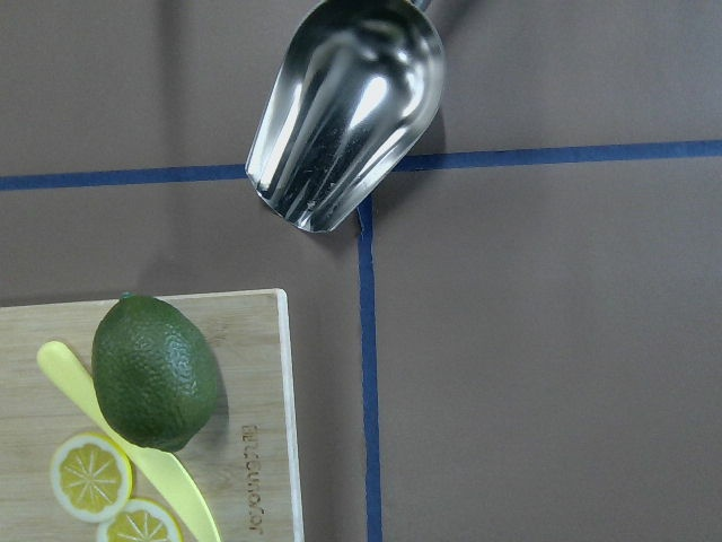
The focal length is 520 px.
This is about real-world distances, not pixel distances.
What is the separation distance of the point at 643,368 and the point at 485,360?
0.100 meters

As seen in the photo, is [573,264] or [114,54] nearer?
[573,264]

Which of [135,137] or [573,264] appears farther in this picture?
[135,137]

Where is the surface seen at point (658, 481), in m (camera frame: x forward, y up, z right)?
(0.333, -0.136, 0.189)

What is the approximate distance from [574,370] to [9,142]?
0.418m

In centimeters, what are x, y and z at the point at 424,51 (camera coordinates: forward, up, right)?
(30.3, 12.6, 3.6)

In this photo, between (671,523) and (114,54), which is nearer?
(671,523)

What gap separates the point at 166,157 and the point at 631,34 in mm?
316

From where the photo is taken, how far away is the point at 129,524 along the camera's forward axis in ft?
1.119

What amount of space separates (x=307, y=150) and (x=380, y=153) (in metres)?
0.047

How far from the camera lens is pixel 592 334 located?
1.102 feet

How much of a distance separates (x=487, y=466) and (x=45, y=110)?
0.389 metres

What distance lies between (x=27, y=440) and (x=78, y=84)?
0.246 m

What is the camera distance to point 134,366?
0.282 m

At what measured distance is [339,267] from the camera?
348 mm

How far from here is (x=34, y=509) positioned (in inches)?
13.78

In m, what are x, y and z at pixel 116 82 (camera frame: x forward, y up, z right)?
(0.361, 0.129, -0.170)

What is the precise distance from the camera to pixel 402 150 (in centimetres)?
31.3

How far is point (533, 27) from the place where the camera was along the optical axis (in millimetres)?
337

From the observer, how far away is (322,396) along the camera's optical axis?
349 millimetres

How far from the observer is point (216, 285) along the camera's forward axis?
355 millimetres
